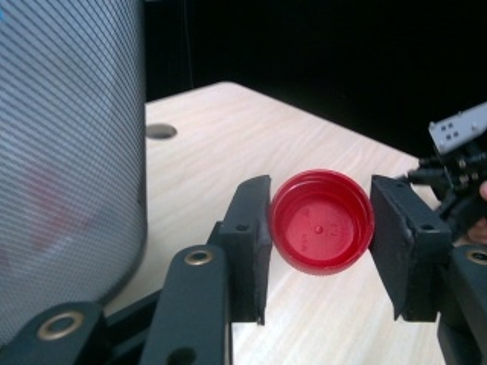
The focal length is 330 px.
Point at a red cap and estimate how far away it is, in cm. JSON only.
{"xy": [320, 221], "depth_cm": 9.9}
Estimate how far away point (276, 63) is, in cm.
129.8
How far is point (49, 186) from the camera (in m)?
0.174
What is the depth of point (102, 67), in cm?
16.9
